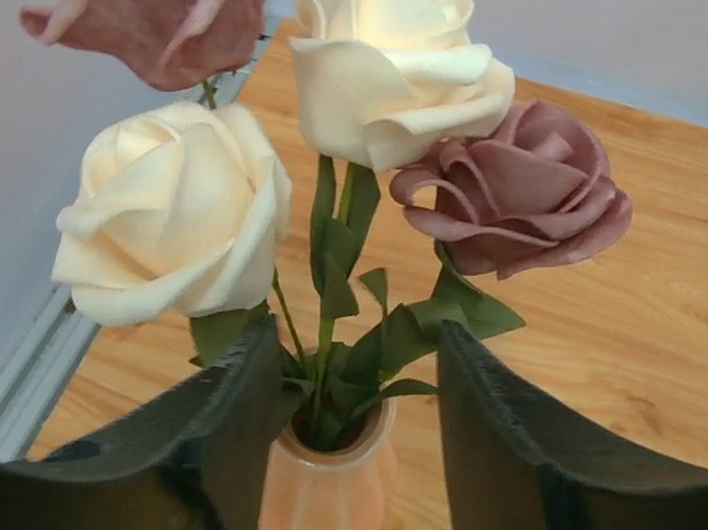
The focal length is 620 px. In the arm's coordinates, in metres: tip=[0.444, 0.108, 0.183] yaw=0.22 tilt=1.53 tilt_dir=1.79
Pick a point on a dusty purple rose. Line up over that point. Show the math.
Dusty purple rose: pixel (534, 210)
Where the gripper would land: (354, 379)
Error right in the image ≈ 0.032 m
Error up in the image ≈ 0.005 m
Image right, in the arm's axes = (cos(yaw), sin(yaw)) = (cos(0.22), sin(0.22)) = (0.976, 0.218)
Image up, in the arm's axes = (-sin(yaw), cos(yaw)) = (-0.218, 0.976)
Move = error right * image right + error up * image up = 0.032 * (0.976, 0.218) + 0.005 * (-0.218, 0.976) = (0.030, 0.012) m
Goal = tip + move = (0.444, 0.108) + (0.030, 0.012) = (0.474, 0.120) m
Length of the move = sqrt(0.030^2 + 0.012^2) = 0.032 m
Already lined up (within 0.02 m)? 0.032 >= 0.02, so no
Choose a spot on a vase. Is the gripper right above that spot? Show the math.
Vase: pixel (326, 487)
Where the gripper would land: (354, 379)
Error right in the image ≈ -0.007 m
Error up in the image ≈ -0.020 m
Image right, in the arm's axes = (cos(yaw), sin(yaw)) = (cos(0.22), sin(0.22)) = (0.976, 0.218)
Image up, in the arm's axes = (-sin(yaw), cos(yaw)) = (-0.218, 0.976)
Move = error right * image right + error up * image up = -0.007 * (0.976, 0.218) + (-0.020) * (-0.218, 0.976) = (-0.002, -0.021) m
Goal = tip + move = (0.444, 0.108) + (-0.002, -0.021) = (0.442, 0.087) m
Length of the move = sqrt((-0.002)^2 + (-0.021)^2) = 0.021 m
Lined up (within 0.02 m)? 0.021 >= 0.02, so no
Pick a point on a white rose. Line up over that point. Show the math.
White rose: pixel (174, 219)
Where the gripper would land: (354, 379)
Error right in the image ≈ -0.036 m
Error up in the image ≈ -0.004 m
Image right, in the arm's axes = (cos(yaw), sin(yaw)) = (cos(0.22), sin(0.22)) = (0.976, 0.218)
Image up, in the arm's axes = (-sin(yaw), cos(yaw)) = (-0.218, 0.976)
Move = error right * image right + error up * image up = -0.036 * (0.976, 0.218) + (-0.004) * (-0.218, 0.976) = (-0.034, -0.012) m
Goal = tip + move = (0.444, 0.108) + (-0.034, -0.012) = (0.410, 0.096) m
Length of the move = sqrt((-0.034)^2 + (-0.012)^2) = 0.036 m
Already lined up (within 0.02 m)? 0.036 >= 0.02, so no
